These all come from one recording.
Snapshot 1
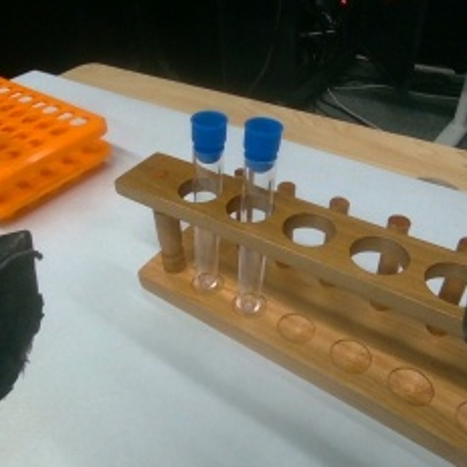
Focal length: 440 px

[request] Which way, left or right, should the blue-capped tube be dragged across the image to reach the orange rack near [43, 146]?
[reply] Left.
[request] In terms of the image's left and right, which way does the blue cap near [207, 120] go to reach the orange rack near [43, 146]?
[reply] Left.
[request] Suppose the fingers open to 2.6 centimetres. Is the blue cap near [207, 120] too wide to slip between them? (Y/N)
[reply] N.
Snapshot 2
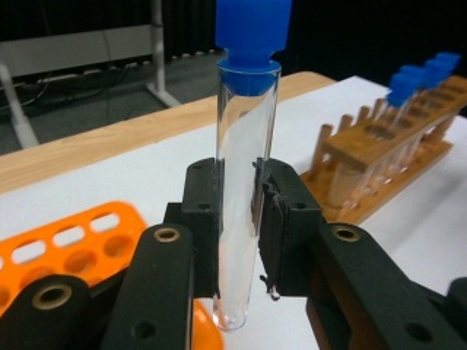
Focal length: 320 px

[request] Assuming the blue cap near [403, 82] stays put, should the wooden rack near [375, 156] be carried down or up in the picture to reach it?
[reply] Up.
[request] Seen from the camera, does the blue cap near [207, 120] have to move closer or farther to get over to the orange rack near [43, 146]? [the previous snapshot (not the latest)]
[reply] Farther.
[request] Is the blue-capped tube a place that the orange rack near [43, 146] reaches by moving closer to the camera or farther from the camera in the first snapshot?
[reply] Closer.
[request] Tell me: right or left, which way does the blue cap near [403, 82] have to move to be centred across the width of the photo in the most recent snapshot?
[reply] Left.
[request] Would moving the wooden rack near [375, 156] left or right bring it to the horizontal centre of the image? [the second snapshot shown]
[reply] Left.
